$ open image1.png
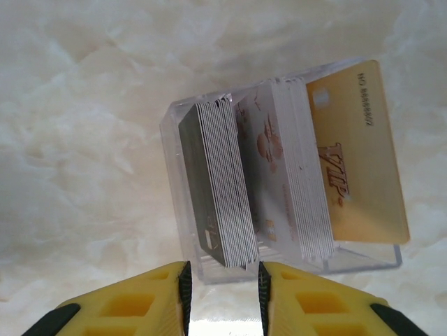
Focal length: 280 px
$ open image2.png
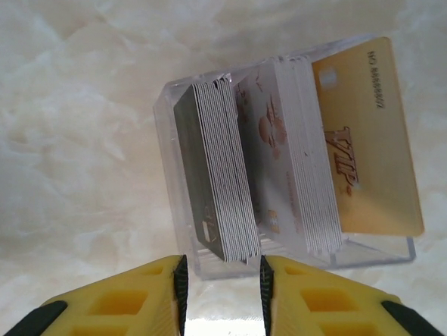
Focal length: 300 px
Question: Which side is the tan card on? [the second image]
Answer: right

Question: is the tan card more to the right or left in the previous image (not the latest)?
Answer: right

